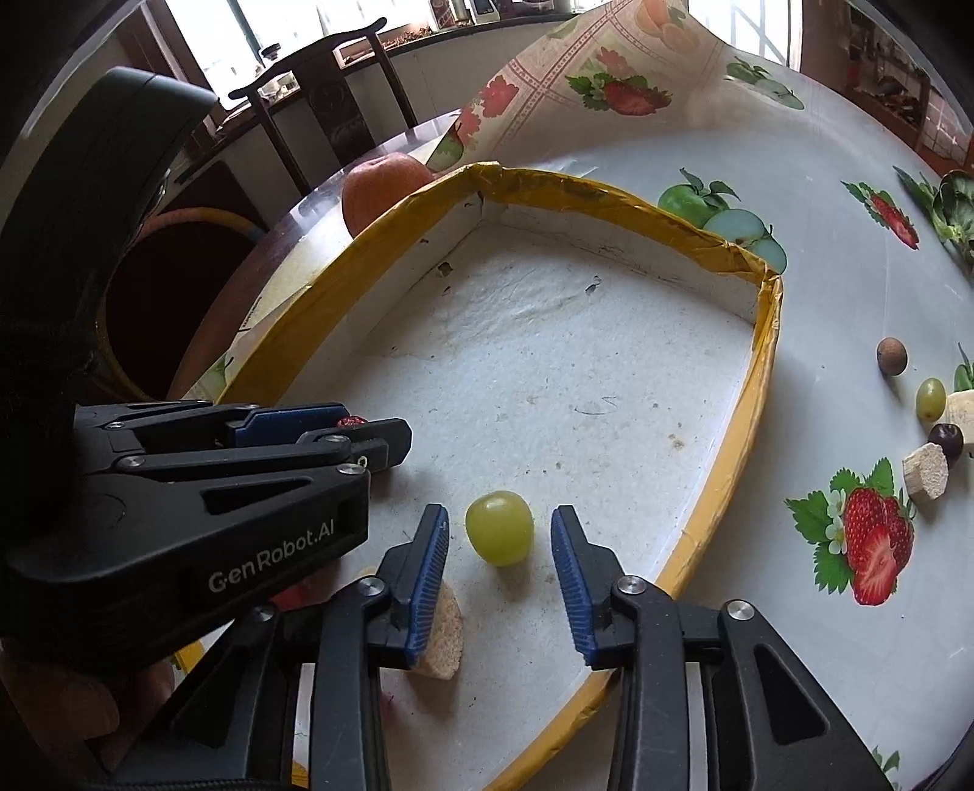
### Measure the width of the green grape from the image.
roughly 0.023 metres

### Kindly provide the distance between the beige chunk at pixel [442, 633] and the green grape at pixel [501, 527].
roughly 0.041 metres

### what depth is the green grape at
roughly 0.119 metres

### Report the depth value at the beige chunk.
roughly 0.106 metres

